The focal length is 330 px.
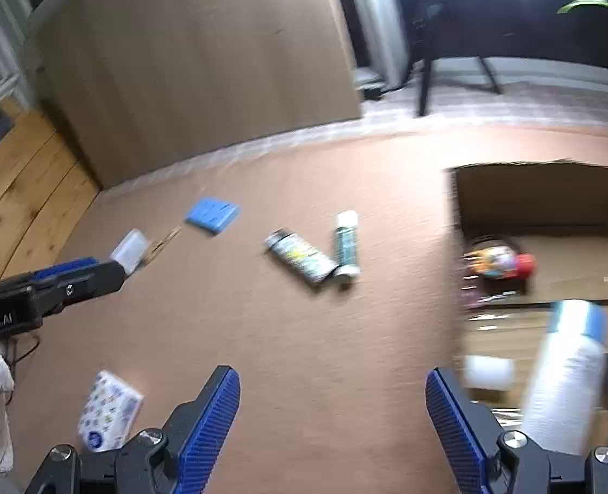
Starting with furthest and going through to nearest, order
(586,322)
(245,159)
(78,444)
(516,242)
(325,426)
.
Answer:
(245,159) → (78,444) → (516,242) → (325,426) → (586,322)

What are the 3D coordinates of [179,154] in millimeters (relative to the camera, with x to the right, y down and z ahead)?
(-222, -168, 552)

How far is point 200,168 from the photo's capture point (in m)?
0.509

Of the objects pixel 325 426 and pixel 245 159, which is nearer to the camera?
pixel 325 426

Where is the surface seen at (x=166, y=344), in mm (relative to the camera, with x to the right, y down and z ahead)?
(-137, 92, 300)

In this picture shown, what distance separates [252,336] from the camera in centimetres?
27.2

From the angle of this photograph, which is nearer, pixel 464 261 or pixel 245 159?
pixel 464 261

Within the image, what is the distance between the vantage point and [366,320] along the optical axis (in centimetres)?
24.6

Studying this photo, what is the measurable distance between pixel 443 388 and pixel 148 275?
1.217 feet

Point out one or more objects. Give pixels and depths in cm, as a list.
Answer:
- box [541, 197]: 22.0 cm

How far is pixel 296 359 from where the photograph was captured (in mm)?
245

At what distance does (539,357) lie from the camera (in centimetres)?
17.5

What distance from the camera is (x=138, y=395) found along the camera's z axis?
0.262m

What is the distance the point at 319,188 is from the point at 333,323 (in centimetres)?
16.7

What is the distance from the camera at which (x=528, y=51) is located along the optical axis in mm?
407

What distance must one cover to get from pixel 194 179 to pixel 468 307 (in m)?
0.419

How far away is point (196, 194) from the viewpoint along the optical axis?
45.3 cm

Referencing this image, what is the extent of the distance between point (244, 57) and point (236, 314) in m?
0.357
